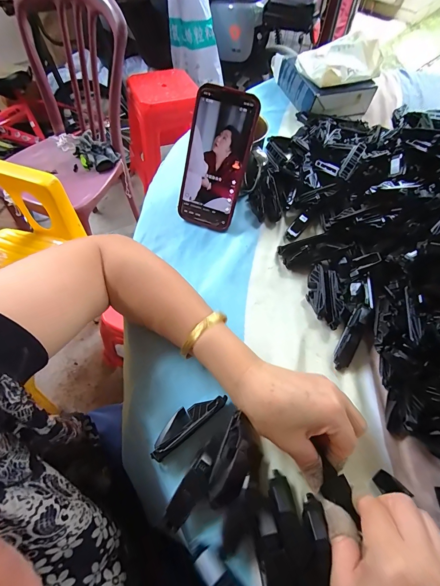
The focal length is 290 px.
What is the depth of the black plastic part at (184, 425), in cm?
27.3
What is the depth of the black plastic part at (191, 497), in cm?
24.3
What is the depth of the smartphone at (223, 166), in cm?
37.2
